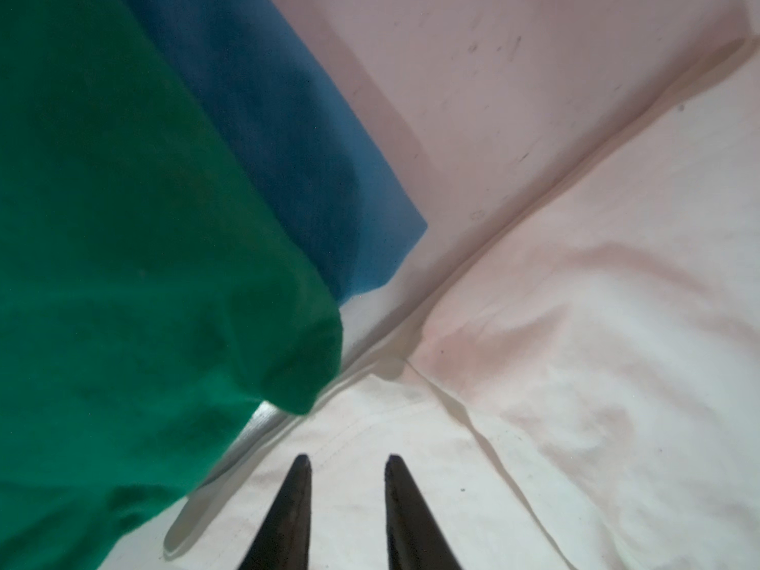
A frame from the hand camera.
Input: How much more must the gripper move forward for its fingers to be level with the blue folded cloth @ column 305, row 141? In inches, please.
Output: 1.2 inches ahead.
